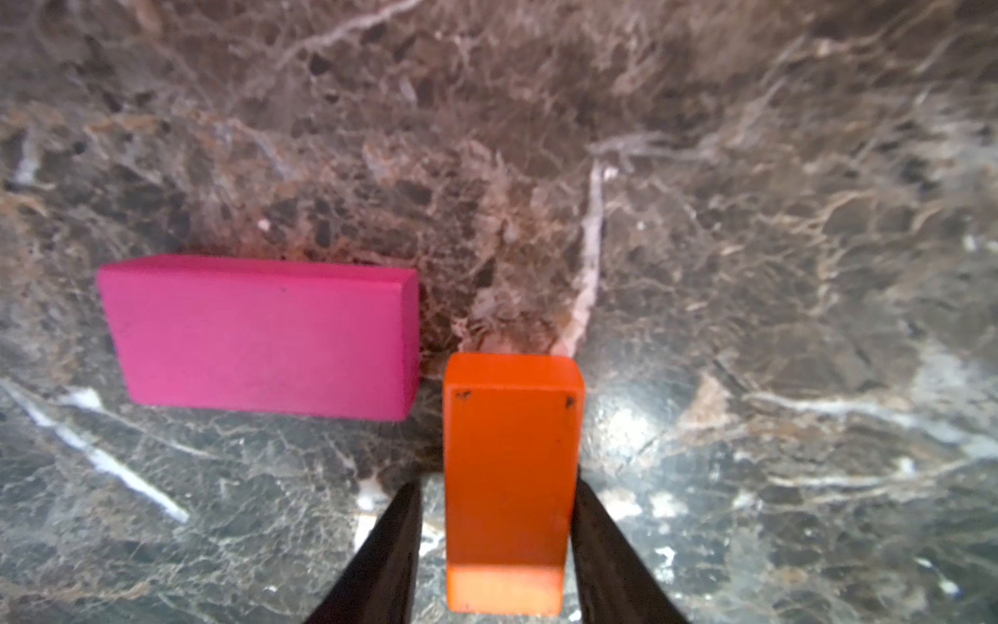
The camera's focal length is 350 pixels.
(1) How much distance separates the camera from the orange block at column 514, row 399?
Solution: 7.1 cm
(2) Operator here: in the gripper camera, should I jog up or down to aim at the pink block at column 234, row 334?
Solution: up
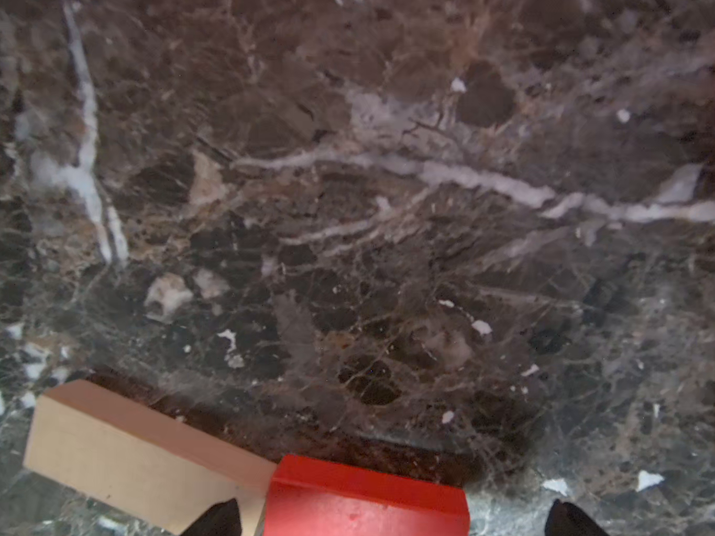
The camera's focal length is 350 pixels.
(3) How much distance separates the camera from the red block at column 361, row 528?
Solution: 10.4 cm
(4) Operator here: in the gripper camera, should I jog up or down to aim at the red block at column 361, row 528?
Solution: down
